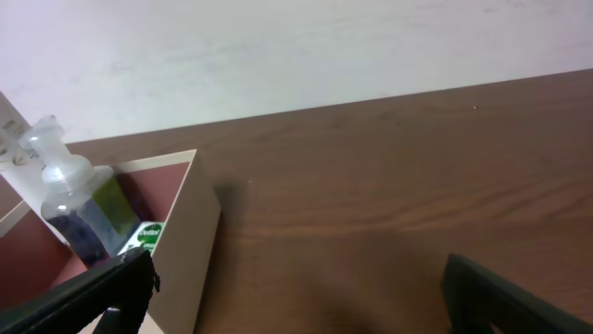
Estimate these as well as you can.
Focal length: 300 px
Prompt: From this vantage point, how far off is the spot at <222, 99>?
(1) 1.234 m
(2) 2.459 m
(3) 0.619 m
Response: 3

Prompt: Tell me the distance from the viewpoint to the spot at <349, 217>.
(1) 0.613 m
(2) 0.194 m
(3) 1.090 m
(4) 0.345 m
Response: 4

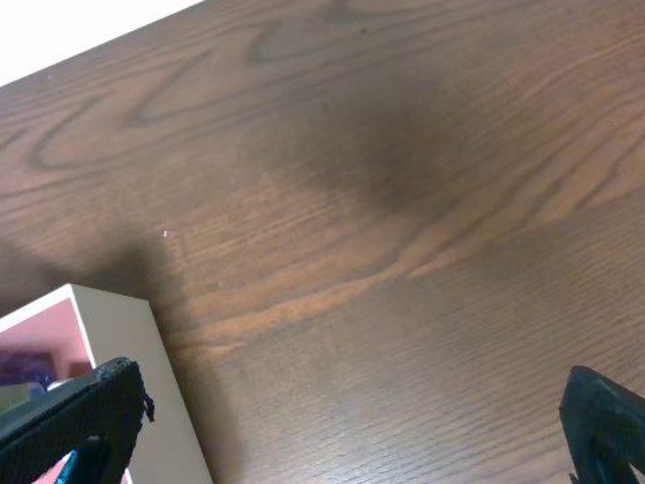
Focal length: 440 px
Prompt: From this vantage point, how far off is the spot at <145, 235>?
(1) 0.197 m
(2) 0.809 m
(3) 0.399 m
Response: 3

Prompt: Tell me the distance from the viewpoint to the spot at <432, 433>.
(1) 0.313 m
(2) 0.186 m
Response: 1

